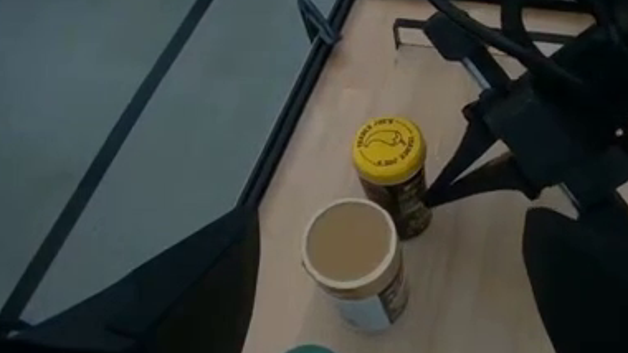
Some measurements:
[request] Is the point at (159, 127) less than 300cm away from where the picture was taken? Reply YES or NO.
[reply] YES.
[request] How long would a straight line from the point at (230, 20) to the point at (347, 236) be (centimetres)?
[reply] About 186.2cm.
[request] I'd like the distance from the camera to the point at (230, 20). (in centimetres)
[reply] About 204.0cm.
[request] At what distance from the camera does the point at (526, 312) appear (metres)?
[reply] About 0.382m.
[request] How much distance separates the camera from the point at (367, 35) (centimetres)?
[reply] About 75.4cm.
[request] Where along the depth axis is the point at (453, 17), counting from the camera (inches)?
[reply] About 12.0in.
